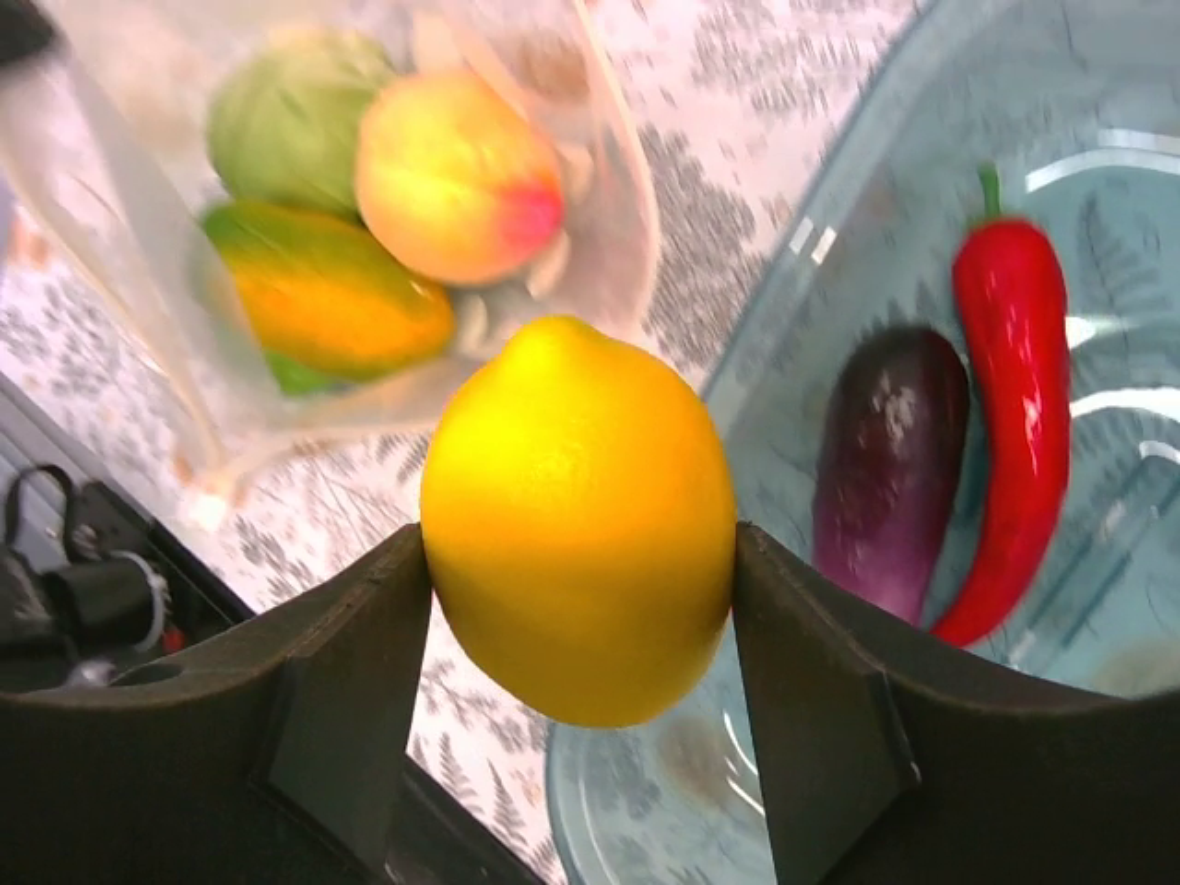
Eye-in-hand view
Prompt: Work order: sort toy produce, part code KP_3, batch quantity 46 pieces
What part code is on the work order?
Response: The part code is KP_3.

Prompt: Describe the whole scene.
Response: A dark gripper holds a yellow lemon in the foreground. At the upper left, a pale translucent container holds a round green item, a peach-like fruit and an orange and green mango. On the right, a bluish clear container holds a red chilli and a purple eggplant, and a white cloth with a grey leafy pattern lies underneath.

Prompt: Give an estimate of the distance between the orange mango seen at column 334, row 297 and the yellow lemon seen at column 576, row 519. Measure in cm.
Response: 20.3 centimetres.

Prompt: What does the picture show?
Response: A black gripper holds a yellow lemon above a patterned surface, between two containers of fruit and vegetables.

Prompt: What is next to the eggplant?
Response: A red chilli

